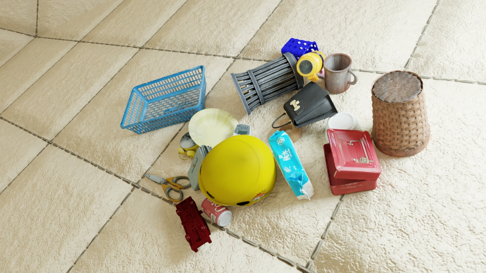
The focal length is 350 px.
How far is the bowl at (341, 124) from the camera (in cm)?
105.4
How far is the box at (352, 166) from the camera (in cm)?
96.1
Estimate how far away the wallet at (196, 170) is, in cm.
113.8
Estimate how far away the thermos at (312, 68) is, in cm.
117.3
